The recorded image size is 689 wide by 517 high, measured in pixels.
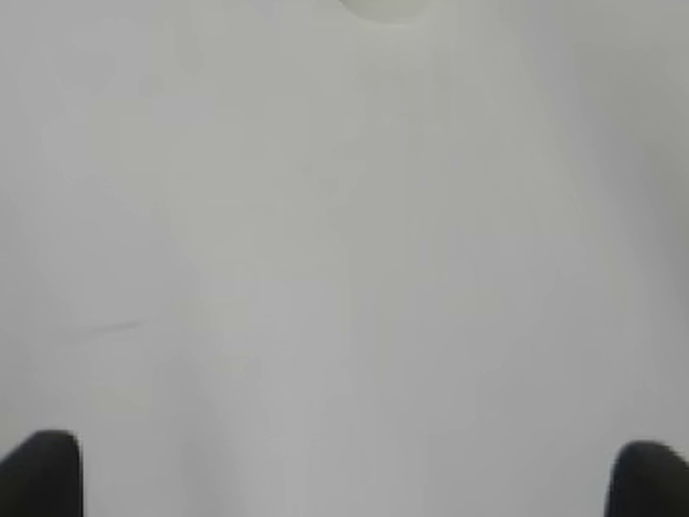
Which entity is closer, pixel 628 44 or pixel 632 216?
pixel 632 216

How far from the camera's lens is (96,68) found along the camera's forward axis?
478 millimetres

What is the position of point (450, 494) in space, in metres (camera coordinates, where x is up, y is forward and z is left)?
(-0.087, 0.363, -0.039)

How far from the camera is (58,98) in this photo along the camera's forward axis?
463 mm

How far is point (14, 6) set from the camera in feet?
1.634

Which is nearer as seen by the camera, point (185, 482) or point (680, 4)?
point (185, 482)

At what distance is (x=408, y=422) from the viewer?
14.91 inches

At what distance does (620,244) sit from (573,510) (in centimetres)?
13.2

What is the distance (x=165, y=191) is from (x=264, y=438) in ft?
0.422

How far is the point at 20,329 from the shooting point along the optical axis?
0.386 m

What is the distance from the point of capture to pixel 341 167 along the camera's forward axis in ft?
1.489

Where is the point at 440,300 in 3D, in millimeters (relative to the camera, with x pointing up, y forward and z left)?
(-18, 415, -41)

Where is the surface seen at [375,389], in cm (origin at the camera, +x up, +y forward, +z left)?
(-5.1, 38.6, -1.2)

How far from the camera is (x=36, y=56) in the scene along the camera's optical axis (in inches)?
18.83

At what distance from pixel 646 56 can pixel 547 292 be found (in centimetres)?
17.6

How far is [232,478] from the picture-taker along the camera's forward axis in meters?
0.359

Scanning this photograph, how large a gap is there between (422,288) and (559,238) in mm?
72

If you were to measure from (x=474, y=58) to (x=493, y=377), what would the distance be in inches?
7.51

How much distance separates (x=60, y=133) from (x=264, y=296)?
13.0 centimetres

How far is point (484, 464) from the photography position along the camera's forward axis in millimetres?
372

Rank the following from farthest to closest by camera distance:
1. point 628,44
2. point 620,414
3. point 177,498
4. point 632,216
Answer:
point 628,44 → point 632,216 → point 620,414 → point 177,498

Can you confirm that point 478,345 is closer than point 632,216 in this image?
Yes

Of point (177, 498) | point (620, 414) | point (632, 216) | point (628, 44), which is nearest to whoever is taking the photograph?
point (177, 498)
